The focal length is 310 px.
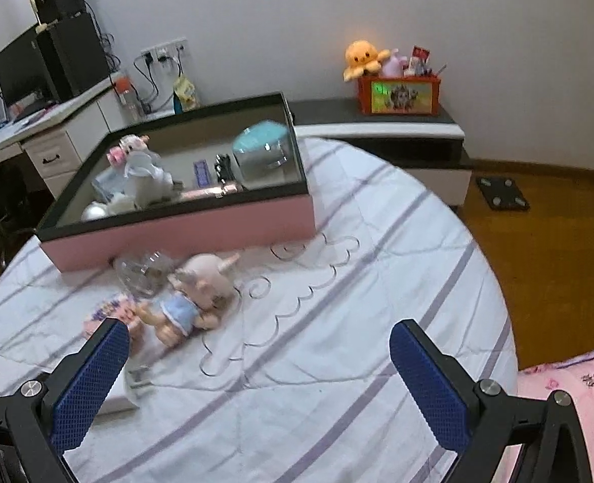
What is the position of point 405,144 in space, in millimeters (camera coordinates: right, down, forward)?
(409, -352, 1070)

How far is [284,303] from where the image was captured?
0.740 feet

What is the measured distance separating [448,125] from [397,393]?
114.2 cm

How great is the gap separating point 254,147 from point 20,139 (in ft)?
4.131

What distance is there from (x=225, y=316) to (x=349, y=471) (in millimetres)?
139

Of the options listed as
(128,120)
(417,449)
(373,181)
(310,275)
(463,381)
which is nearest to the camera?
(463,381)

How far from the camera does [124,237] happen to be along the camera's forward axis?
0.247 metres

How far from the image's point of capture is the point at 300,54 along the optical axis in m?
1.164

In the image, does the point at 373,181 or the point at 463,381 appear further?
the point at 373,181

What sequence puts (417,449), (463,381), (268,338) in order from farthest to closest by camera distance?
1. (268,338)
2. (417,449)
3. (463,381)

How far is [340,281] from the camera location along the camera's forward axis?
233 mm

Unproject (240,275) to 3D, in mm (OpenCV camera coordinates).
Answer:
(-46, 27, 249)

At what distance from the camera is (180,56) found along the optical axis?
116.4 cm

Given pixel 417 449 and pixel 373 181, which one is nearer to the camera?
pixel 417 449

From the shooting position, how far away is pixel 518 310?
0.897m

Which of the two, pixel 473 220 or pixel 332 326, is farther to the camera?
pixel 473 220

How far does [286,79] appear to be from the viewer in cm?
124.7

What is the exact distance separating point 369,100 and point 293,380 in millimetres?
1143

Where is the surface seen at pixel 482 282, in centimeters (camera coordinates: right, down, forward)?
(14.8, 3.2, 21.5)

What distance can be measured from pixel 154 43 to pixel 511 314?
1.830 meters

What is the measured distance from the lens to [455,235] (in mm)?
253

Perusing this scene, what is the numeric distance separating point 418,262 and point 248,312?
5.41 inches

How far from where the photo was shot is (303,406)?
0.170m
